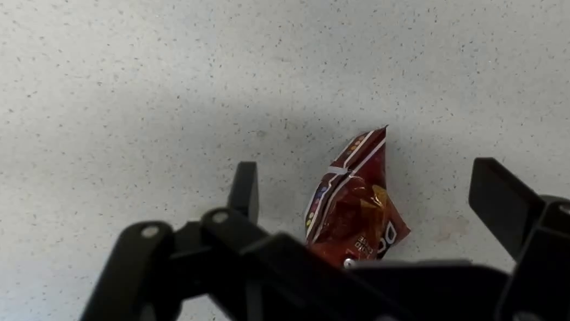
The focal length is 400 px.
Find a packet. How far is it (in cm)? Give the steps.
Pixel: (353, 211)
Edge pixels: (306, 209), (387, 191)
Apparent size = √((387 − 306)² + (209 − 191)²) = 83 px
Physical size ≈ 7.0 cm
Depth = focal length × physical size ÷ apparent size = 400 × 7.0 ÷ 83 = 33.7 cm
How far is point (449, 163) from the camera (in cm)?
40.9
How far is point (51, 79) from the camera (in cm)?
32.9
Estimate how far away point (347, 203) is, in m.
0.322
